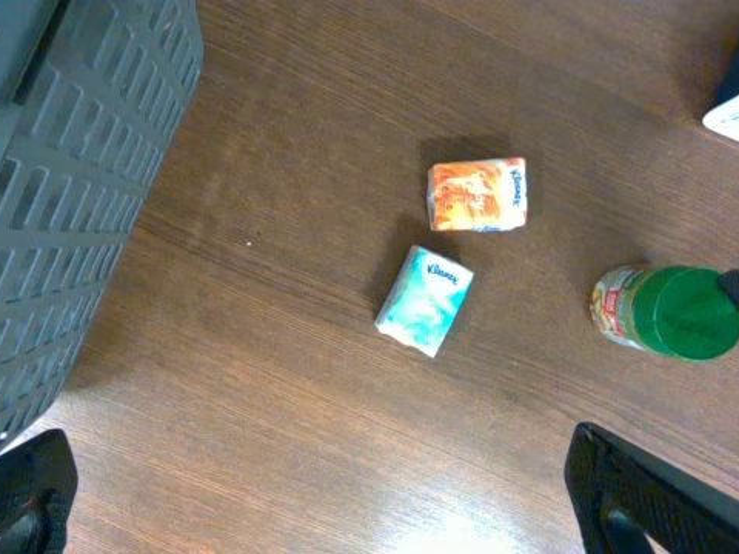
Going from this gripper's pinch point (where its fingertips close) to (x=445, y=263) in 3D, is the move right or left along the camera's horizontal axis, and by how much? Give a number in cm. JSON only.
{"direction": "right", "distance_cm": 6.8}

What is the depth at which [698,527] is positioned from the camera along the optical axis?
67 mm

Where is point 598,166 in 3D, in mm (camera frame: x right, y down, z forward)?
(193, -93, 441)

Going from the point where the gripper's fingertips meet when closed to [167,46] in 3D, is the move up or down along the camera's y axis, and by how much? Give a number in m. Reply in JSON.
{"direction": "up", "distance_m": 0.166}

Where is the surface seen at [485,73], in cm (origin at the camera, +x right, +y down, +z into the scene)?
(9.6, -17.1, 42.8)

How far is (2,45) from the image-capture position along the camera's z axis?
0.142 m

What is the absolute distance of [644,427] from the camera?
17.87 inches

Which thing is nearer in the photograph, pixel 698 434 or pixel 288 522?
pixel 288 522

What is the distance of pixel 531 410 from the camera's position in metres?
0.442

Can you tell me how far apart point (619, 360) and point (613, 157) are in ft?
0.572

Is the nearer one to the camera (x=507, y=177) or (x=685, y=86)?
(x=507, y=177)

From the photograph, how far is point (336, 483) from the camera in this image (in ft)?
1.394

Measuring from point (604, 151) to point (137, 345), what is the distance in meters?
0.426

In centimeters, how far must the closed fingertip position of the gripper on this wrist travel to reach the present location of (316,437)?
34.4

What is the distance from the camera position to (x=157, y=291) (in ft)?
1.316

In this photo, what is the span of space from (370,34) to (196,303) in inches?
10.49

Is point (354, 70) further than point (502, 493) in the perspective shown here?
No

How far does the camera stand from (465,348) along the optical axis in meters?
0.433

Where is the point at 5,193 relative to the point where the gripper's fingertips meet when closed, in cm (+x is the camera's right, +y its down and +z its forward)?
(-12.8, -6.6, 8.1)

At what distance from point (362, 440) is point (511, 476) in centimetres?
13.4

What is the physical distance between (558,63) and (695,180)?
0.510 feet

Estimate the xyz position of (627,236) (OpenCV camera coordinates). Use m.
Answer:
(0.219, -0.035, 0.446)

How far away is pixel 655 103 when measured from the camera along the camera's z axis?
1.461 ft

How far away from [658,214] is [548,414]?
0.196 meters

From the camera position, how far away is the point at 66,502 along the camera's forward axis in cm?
9.0
